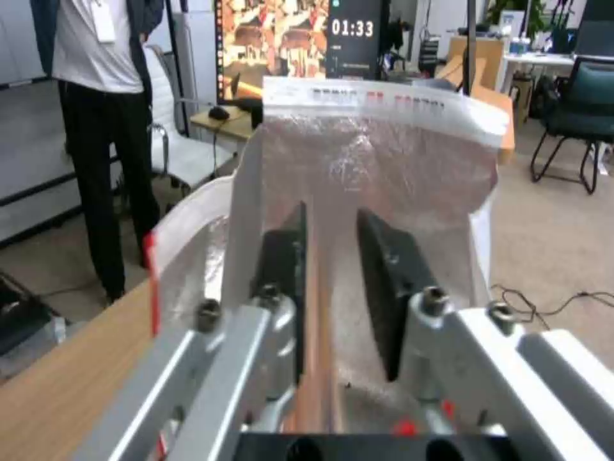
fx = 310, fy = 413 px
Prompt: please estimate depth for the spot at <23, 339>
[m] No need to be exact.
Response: 1.45 m

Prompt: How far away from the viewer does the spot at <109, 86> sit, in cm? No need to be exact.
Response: 136 cm

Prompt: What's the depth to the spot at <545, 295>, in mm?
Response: 1953 mm

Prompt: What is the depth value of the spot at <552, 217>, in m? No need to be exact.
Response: 2.66 m

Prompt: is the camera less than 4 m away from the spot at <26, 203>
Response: yep

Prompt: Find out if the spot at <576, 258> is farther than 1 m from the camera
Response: yep

